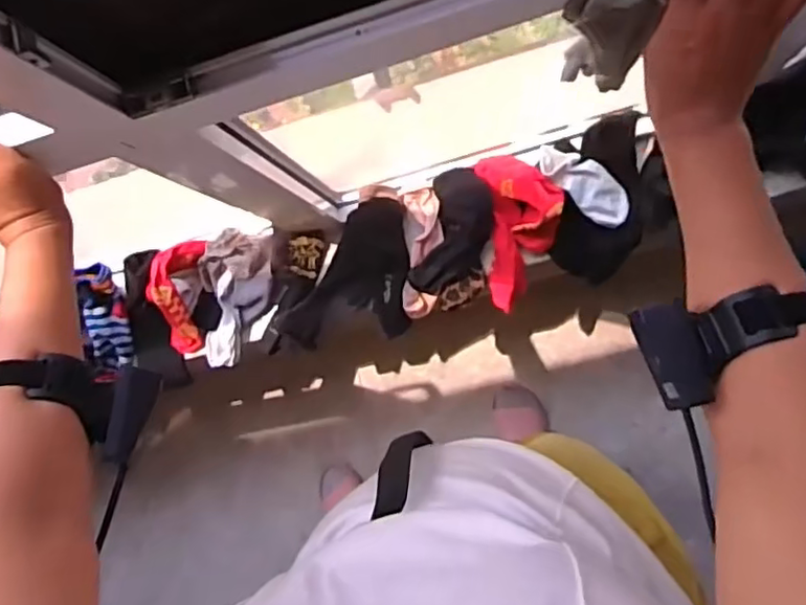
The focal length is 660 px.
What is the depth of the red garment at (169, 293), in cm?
99.5
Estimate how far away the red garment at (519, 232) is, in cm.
94.4
